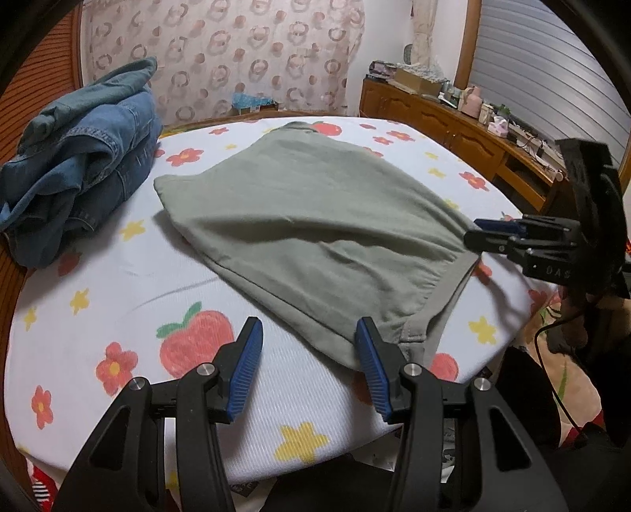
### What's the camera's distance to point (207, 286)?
Approximately 15.0 cm

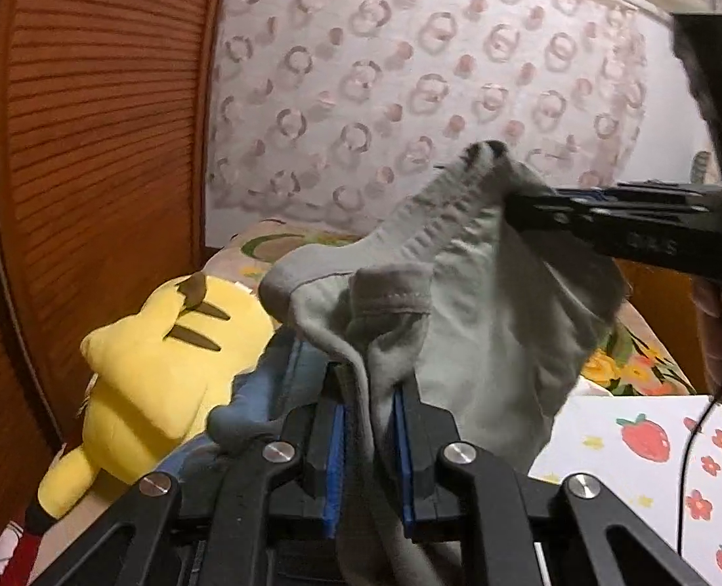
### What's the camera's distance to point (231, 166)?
Approximately 202.2 cm

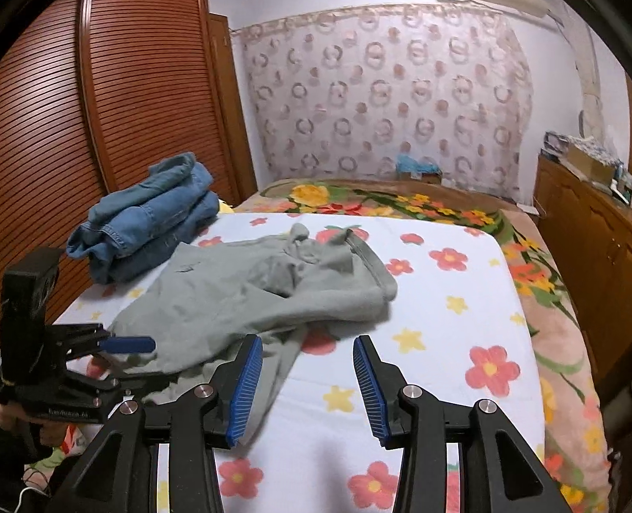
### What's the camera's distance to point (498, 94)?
Approximately 134.3 cm

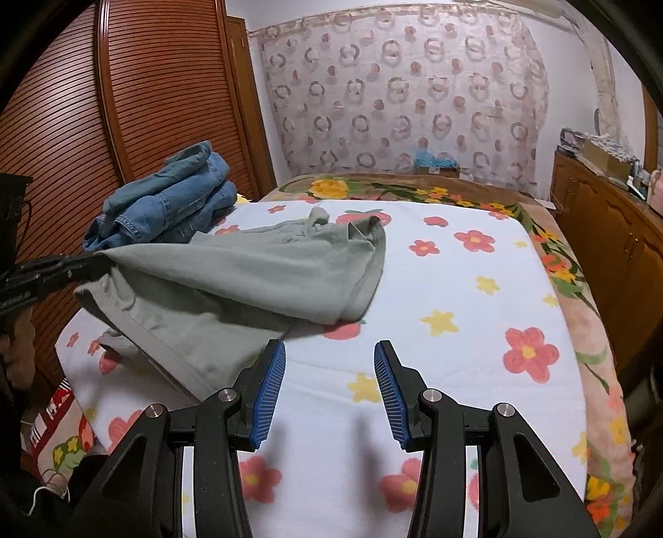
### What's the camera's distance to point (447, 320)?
Approximately 19.6 cm

